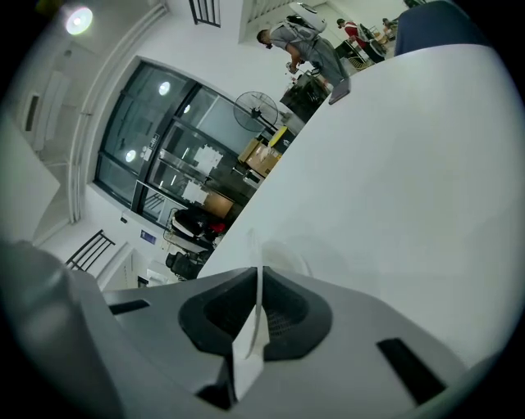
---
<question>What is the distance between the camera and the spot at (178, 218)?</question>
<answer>7.7 feet</answer>
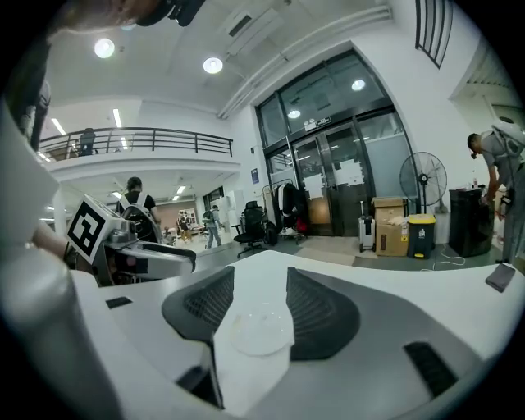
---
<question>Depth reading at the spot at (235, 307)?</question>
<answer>1.0 feet</answer>
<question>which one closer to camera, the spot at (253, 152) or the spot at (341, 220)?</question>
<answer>the spot at (341, 220)</answer>
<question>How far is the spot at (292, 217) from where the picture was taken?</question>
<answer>9.4 feet</answer>
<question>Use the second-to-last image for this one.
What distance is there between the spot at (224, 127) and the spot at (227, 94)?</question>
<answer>2.3 feet</answer>
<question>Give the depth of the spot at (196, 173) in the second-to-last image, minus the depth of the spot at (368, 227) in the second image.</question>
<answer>3.5 feet</answer>
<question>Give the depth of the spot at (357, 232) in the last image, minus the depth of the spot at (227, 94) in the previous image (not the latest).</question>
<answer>1.3 feet</answer>
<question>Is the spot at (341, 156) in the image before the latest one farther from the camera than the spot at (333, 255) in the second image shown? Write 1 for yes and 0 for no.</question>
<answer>0</answer>
